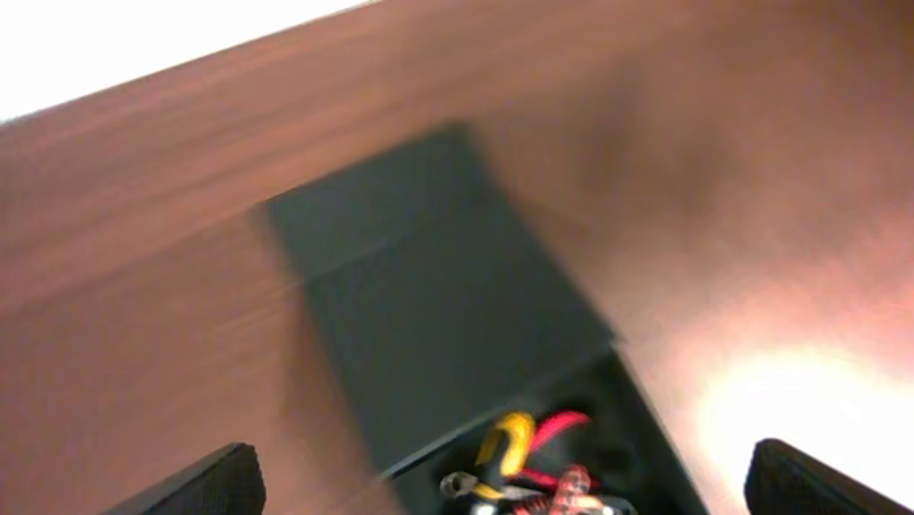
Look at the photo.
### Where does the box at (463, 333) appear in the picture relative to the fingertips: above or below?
Above

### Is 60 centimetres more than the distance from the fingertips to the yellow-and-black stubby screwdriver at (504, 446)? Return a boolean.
True

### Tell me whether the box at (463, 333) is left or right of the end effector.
left

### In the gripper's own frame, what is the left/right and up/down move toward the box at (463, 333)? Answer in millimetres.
left 34 and down 132

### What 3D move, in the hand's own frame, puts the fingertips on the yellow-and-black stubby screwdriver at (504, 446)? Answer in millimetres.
left 3, down 216 and forward 235

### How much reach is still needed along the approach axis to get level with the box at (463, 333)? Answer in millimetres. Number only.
264

